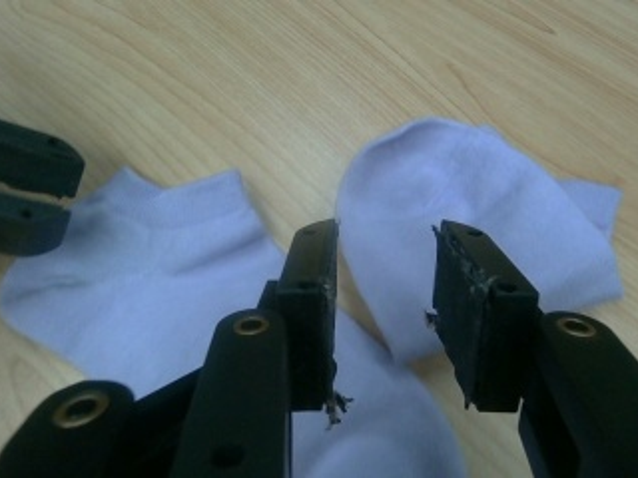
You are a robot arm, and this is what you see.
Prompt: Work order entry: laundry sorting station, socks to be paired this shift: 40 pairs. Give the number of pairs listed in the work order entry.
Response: 40 pairs

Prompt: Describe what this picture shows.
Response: Two pale lavender socks lie on a light wood-grain surface beneath the black jaws of a gripper, with part of another black gripper at the left edge.

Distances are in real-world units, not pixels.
Prompt: What is the distance between the spot at (294, 283) and the spot at (427, 84), measured point to point?
Response: 6.5 in

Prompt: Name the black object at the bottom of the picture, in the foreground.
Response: It is a gripper with two jaws.

Prompt: Measure the straight-line distance from the spot at (627, 335) to the point @ (481, 210).
Response: 2.8 in

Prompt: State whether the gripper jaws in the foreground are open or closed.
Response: The jaws are open.

